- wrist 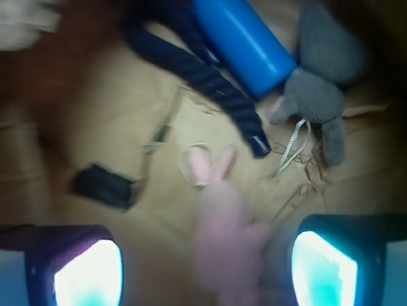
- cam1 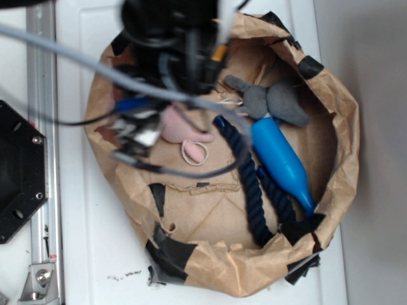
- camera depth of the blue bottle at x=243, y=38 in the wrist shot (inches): 5.6
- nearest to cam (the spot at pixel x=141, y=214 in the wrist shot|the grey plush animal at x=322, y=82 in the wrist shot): grey plush animal at x=322, y=82 in the wrist shot
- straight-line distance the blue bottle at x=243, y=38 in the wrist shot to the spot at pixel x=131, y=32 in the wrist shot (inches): 3.7
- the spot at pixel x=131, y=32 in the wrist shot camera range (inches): 7.0
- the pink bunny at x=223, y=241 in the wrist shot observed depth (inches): 5.0
